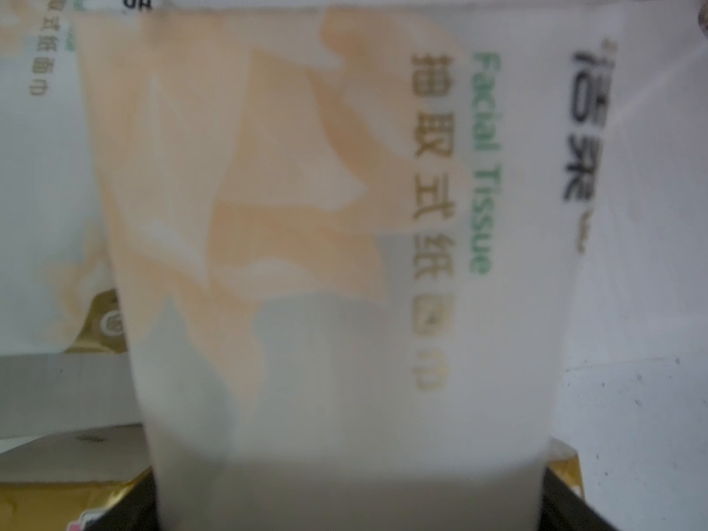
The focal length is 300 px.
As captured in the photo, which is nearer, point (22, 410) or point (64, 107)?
point (64, 107)

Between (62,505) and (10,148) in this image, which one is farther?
(62,505)

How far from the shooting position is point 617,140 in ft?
0.545

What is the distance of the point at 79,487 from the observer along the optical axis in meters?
0.118

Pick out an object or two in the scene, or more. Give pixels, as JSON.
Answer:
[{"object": "white green-printed tissue pack", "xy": [319, 230]}]

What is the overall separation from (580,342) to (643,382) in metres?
0.117

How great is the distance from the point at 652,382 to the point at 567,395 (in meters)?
0.062

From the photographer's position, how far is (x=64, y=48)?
3.98 inches

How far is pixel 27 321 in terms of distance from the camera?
0.281 ft

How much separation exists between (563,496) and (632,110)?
20.3 centimetres

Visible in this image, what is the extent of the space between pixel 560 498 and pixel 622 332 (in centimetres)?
12.2

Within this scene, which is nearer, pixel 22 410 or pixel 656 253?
pixel 22 410

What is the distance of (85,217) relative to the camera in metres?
0.092

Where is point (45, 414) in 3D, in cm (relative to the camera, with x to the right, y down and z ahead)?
(-13.6, 6.2, 12.9)

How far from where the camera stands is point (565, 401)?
0.202 meters

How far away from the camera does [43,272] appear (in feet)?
0.288

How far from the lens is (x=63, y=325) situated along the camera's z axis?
0.086 metres

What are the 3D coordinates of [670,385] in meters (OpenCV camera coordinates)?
(0.219, 0.078, 0.207)
